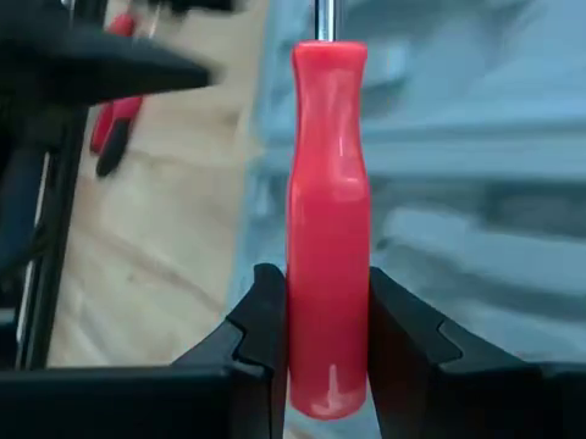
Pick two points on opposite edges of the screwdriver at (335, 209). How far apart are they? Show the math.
True size ≈ 1.8 cm
Endpoints: (287, 209), (369, 209)
Apparent size = 369 - 287 = 82 px
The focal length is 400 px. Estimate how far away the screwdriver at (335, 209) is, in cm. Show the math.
Depth = focal length * true size / apparent size = 400 * 1.8 / 82 = 8.8 cm
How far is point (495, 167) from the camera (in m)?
0.148
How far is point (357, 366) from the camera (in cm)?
8.8
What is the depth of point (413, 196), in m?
0.171
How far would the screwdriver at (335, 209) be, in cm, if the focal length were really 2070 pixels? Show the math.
Depth = focal length * true size / apparent size = 2070 * 1.8 / 82 = 45.4 cm
